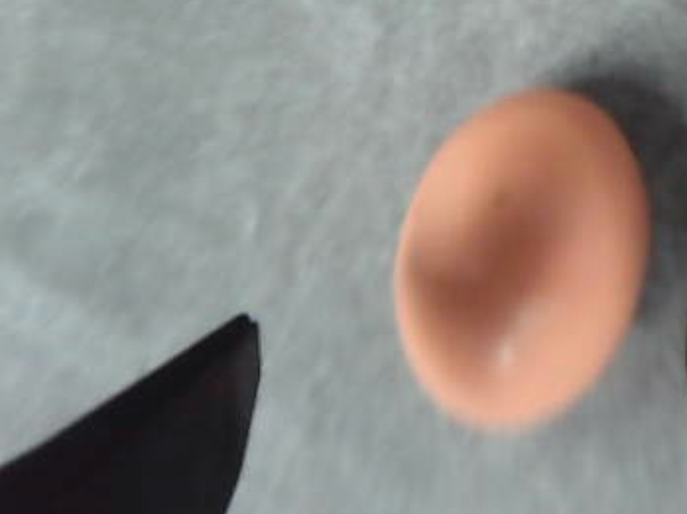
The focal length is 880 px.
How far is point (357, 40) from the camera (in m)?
0.199
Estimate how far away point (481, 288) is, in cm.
14.4
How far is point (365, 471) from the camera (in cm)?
18.2
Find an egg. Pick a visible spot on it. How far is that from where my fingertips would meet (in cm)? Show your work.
Where the fingertips would meet: pixel (479, 340), depth ≈ 12.3 cm
Egg: pixel (524, 233), depth ≈ 14.3 cm
Forward = object depth − fingertip depth = 14.3 − 12.3 = 2.0 cm
Right of the fingertips ≈ 0.7 cm
Down from the fingertips ≈ -1.2 cm
Total distance = √(forward² + right² + down²) = √(2.0² + 0.7² + (-1.2)²) = 2.4 cm
